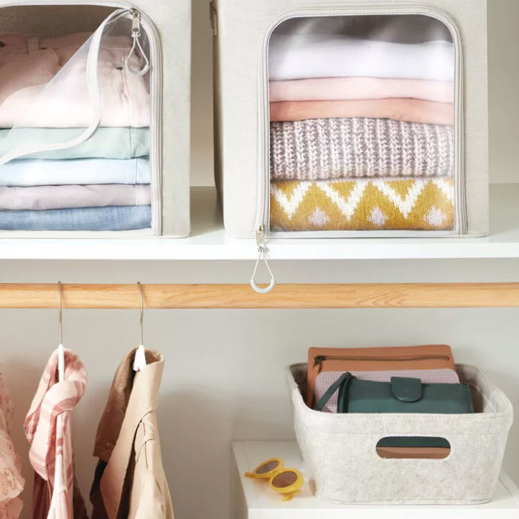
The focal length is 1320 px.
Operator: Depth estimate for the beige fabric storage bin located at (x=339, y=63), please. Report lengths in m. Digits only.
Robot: 1.71
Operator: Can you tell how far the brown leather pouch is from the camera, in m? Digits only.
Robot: 2.03
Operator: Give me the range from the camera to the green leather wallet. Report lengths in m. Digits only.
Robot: 1.93
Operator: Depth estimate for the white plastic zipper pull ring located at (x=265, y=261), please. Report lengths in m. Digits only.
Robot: 1.78
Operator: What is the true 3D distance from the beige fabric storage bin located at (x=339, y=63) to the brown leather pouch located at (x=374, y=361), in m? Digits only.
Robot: 0.55
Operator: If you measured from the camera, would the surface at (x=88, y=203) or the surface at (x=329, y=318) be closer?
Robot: surface at (x=88, y=203)
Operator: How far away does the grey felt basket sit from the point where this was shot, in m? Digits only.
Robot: 1.91
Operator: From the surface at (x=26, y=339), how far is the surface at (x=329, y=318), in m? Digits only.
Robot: 0.49
